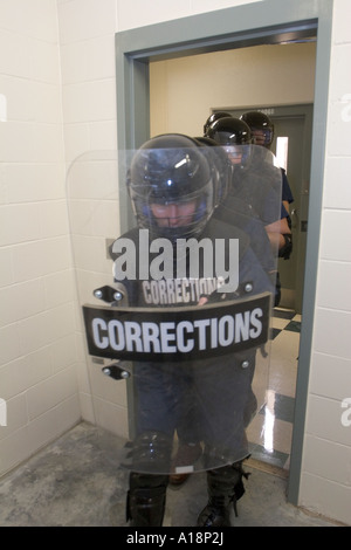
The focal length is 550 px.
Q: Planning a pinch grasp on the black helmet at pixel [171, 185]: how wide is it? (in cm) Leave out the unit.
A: 24.6
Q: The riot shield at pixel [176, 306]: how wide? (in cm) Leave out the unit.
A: 59.5
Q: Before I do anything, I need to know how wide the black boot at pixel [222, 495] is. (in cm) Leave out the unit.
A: 12.9
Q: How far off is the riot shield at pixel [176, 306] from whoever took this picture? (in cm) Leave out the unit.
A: 161.2
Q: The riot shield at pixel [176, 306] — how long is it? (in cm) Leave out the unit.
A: 100.2
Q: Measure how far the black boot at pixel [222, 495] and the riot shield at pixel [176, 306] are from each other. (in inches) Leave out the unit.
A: 39.6
